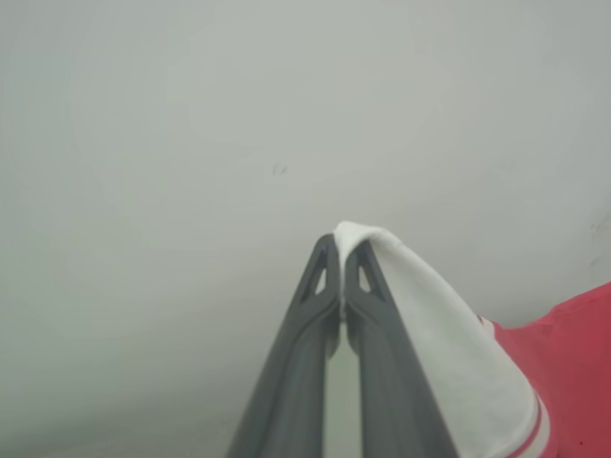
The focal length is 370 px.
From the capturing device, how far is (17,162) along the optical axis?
0.431 meters

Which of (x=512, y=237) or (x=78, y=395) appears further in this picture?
(x=512, y=237)

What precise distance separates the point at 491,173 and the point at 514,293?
0.272 m

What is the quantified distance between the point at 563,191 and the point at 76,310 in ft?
2.675

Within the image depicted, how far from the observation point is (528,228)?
2.137 ft

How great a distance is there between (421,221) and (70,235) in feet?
1.568

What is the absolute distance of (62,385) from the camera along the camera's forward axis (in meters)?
0.528

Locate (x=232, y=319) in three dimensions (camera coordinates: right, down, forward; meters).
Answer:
(-0.105, 0.131, 0.555)

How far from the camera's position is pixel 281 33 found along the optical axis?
44.6 cm

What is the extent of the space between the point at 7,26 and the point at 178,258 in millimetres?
301

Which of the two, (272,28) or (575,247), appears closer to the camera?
(272,28)

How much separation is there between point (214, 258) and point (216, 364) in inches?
6.73

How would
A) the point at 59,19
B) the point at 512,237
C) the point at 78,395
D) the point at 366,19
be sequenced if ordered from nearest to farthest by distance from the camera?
1. the point at 59,19
2. the point at 366,19
3. the point at 78,395
4. the point at 512,237

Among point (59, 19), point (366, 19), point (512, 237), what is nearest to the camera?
point (59, 19)

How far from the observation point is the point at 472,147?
56.4 cm

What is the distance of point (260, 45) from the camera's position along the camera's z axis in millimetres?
446

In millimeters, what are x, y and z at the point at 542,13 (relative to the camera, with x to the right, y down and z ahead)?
(373, -344, 518)

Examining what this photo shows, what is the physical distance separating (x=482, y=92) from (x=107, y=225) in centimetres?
55.7

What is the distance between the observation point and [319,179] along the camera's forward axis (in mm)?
519

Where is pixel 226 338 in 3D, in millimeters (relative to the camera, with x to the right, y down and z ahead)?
(-115, 161, 564)

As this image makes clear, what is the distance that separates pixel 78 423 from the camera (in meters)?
0.551

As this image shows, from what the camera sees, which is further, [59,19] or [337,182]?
[337,182]

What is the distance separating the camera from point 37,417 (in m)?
0.533
